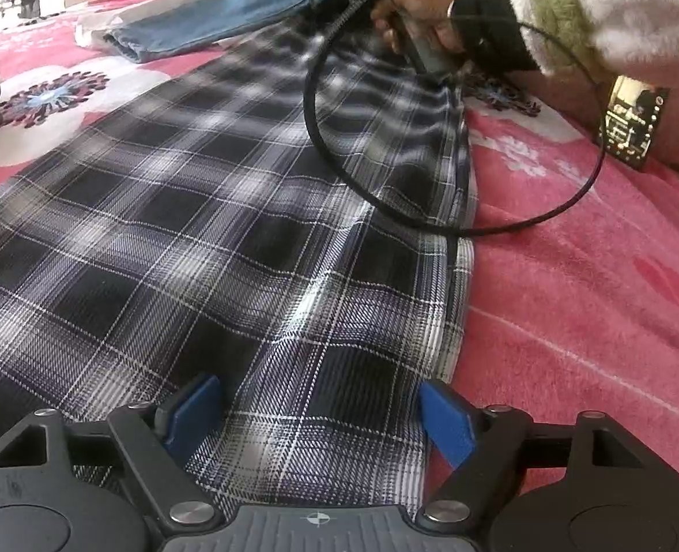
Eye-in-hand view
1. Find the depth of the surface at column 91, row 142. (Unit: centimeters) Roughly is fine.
Roughly 23 centimeters
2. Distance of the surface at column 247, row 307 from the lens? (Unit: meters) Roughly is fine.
Roughly 0.15 meters
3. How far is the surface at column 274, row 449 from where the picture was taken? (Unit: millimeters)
Roughly 121 millimeters
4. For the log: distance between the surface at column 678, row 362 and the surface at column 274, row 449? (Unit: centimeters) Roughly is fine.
Roughly 21 centimeters
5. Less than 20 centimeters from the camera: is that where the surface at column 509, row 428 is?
Yes
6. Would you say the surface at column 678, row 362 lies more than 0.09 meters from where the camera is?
Yes
